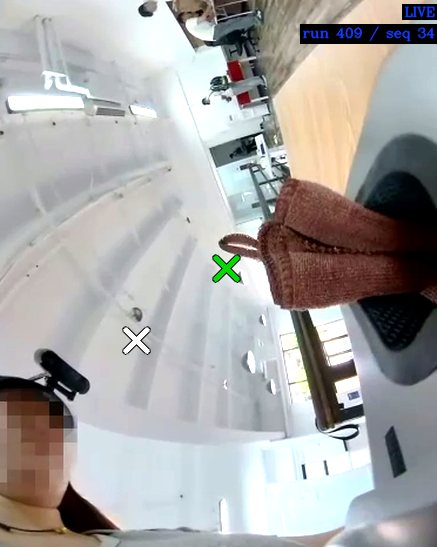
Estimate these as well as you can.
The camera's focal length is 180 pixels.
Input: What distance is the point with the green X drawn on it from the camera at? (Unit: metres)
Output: 7.98 m
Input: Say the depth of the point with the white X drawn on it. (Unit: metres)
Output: 3.29 m
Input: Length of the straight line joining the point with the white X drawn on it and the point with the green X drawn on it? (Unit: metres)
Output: 5.30 m
